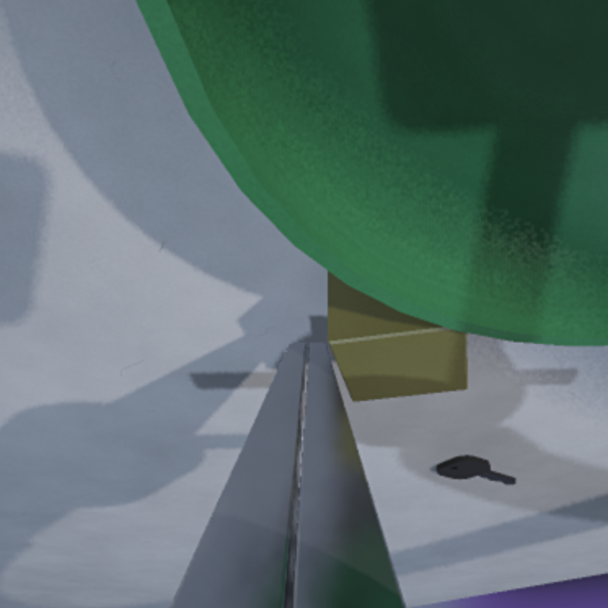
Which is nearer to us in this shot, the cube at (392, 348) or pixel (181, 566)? The cube at (392, 348), by the look of it.
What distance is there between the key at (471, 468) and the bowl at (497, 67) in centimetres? Approximately 22.0 cm.
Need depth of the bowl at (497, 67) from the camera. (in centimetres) About 9.3 cm.
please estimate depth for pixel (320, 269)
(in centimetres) I'd estimate 14.8 cm.
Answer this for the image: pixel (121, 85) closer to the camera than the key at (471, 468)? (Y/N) Y.
